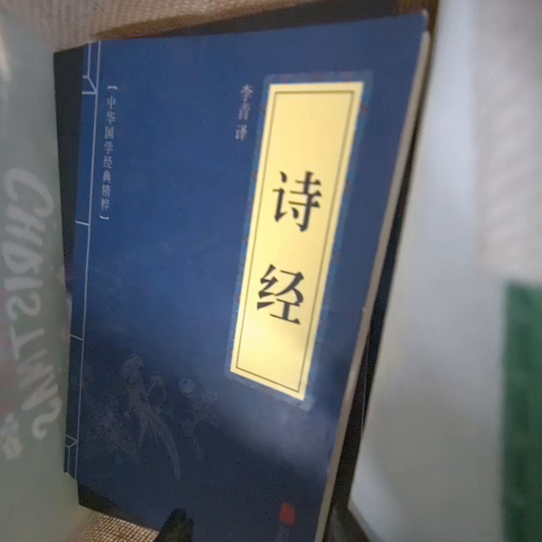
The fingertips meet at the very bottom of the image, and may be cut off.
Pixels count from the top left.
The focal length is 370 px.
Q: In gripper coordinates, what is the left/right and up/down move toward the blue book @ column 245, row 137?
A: The gripper should go 0.008 m to the left and 0.085 m up.
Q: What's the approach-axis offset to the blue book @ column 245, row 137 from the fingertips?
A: It's 0.058 m.
